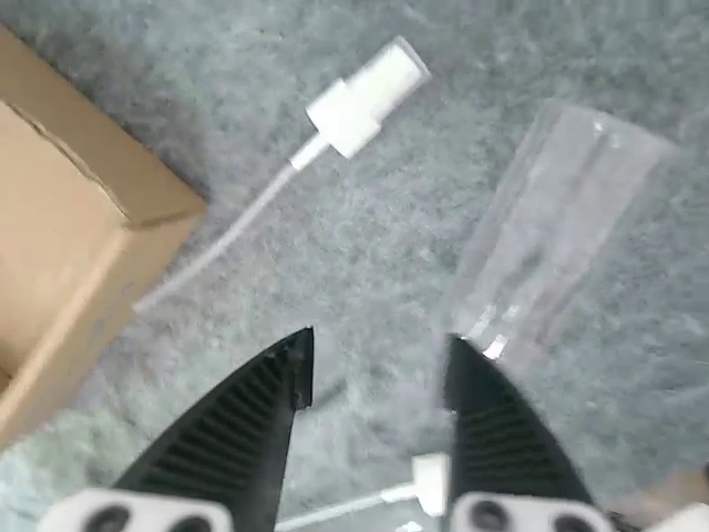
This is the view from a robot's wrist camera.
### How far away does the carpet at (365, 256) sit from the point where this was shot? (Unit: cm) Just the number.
21.0

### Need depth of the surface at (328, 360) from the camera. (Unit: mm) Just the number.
226

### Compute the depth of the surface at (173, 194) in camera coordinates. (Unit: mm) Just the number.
199

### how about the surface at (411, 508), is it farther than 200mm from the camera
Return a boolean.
True

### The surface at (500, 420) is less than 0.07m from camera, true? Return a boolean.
False

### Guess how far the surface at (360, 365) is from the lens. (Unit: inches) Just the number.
8.8

